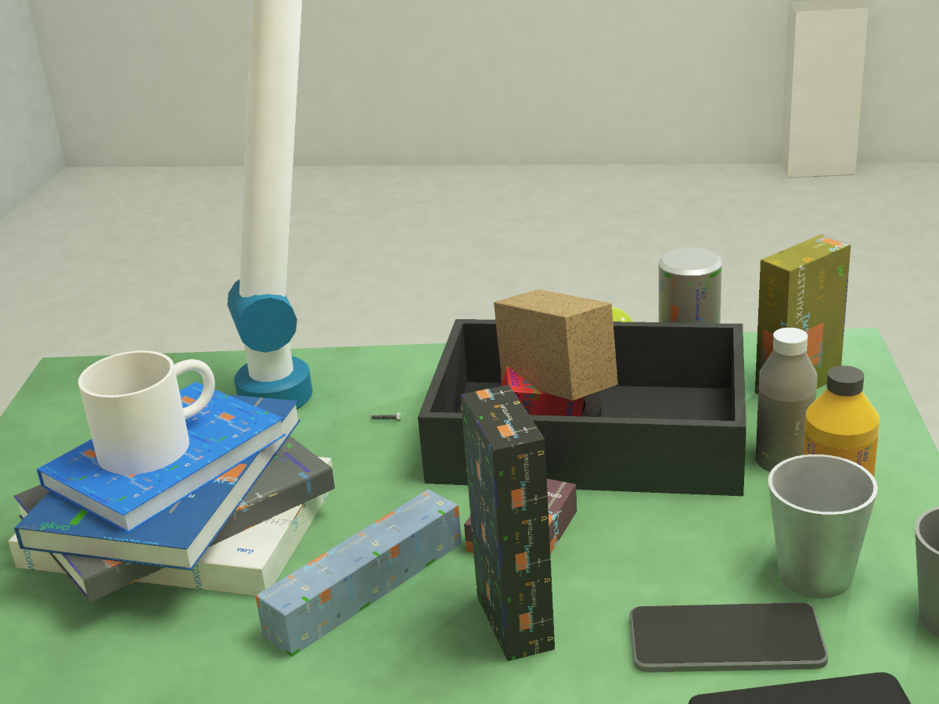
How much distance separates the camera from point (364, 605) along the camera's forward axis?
1.074 metres

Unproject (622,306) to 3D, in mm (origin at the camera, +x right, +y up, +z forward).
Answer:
(421, 126, 3538)

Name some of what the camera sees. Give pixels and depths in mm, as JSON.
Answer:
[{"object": "box", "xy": [557, 343], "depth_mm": 1202}]

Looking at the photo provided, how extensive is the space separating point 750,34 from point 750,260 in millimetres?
917

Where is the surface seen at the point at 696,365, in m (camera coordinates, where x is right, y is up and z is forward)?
(0.236, -0.014, 1.338)

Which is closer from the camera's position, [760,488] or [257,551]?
[257,551]

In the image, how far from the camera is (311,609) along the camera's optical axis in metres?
1.029

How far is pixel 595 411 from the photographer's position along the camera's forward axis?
1.277m

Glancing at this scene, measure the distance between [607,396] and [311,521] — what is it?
0.348 m

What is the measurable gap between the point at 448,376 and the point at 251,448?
9.09 inches

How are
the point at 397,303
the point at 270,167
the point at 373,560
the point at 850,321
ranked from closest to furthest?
the point at 373,560 → the point at 270,167 → the point at 850,321 → the point at 397,303

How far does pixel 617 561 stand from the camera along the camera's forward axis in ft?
3.640

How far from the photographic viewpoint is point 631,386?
4.469 feet

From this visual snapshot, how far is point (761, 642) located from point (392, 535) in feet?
1.034

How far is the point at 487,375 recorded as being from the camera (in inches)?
54.61

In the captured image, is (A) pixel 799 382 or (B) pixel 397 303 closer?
(A) pixel 799 382

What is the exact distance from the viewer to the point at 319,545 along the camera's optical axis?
45.61 inches

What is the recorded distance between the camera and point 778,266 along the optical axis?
1250mm
